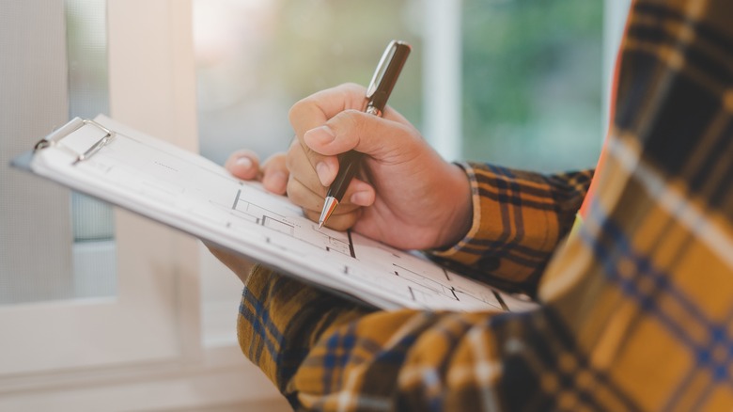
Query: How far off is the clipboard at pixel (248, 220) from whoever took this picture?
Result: It's 48.8 cm away.
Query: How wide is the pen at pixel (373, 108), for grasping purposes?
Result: The pen at pixel (373, 108): about 1.3 cm.
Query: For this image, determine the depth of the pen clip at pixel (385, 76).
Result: Approximately 62.6 cm.
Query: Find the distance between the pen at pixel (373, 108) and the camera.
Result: Close to 62.4 cm.
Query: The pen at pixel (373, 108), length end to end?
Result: Maybe 14.5 cm.
